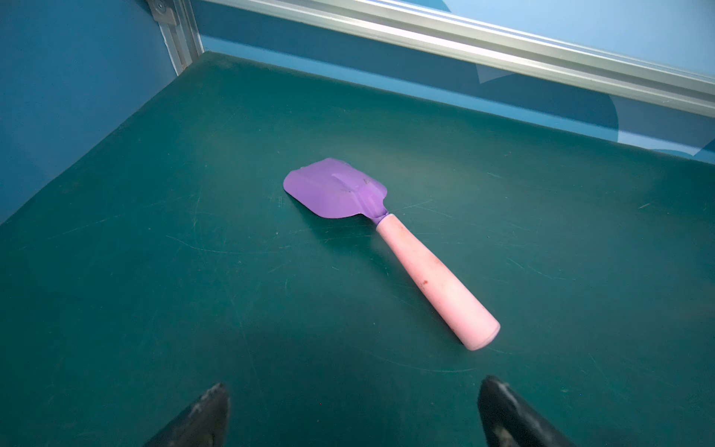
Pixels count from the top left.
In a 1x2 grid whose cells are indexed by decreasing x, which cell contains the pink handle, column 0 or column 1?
column 0

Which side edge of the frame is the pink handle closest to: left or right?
right

